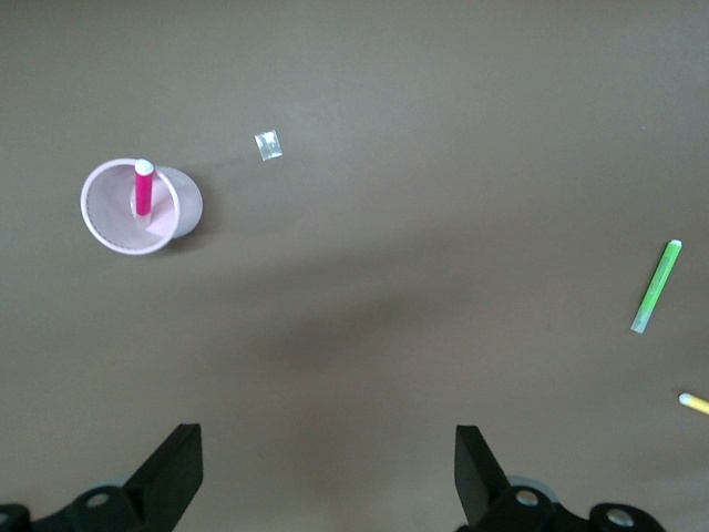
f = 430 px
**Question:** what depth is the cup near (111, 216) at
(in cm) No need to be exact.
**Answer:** roughly 44 cm

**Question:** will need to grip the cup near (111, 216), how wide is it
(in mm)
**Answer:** roughly 117 mm

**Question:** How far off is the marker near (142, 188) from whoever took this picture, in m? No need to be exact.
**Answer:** roughly 0.41 m

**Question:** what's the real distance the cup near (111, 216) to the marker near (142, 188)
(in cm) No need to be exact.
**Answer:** roughly 6 cm

